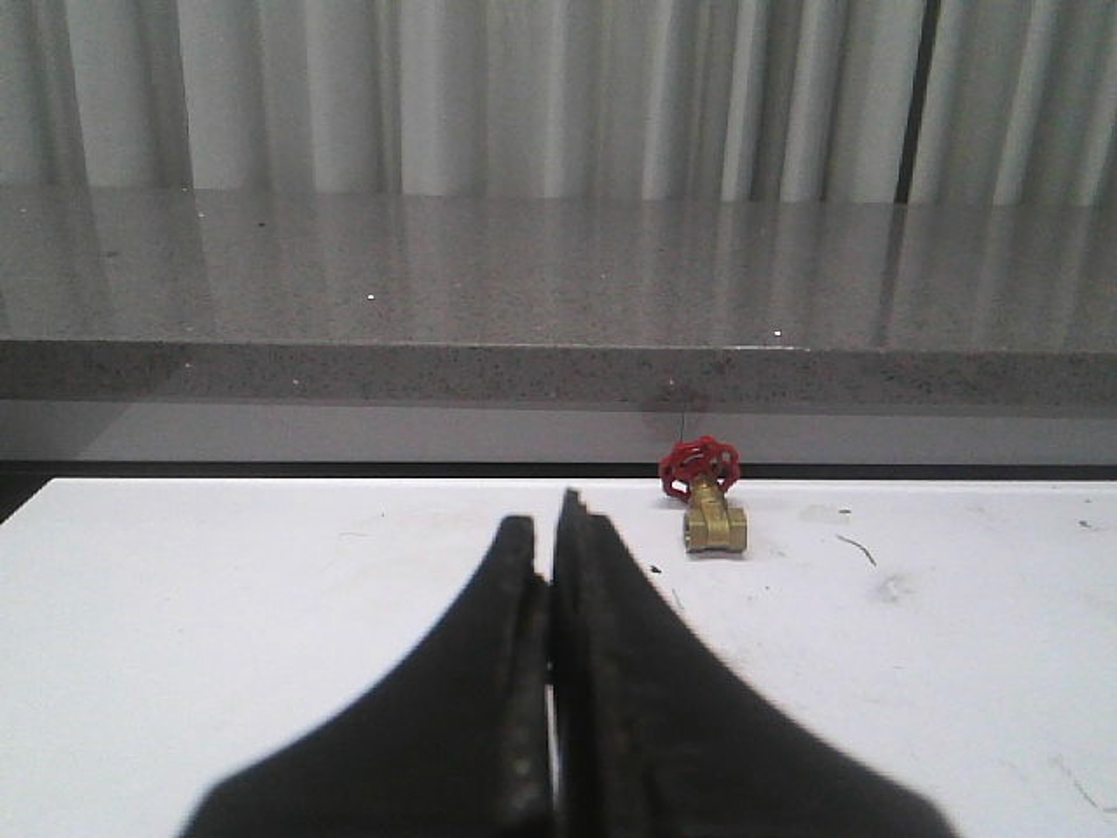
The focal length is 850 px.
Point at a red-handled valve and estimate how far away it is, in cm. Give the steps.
Position in the image: (711, 458)
Endpoints: (660, 475), (737, 460)
Size in the image = sqrt((737 - 660)^2 + (475 - 460)^2) = 78 px
Actual size ≈ 4.9 cm
Distance = focal length * actual size / size in the image = 850 * 4.9 / 78 = 53.4 cm
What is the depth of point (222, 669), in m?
0.396
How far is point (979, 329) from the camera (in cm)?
60.1
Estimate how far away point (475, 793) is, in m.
0.060
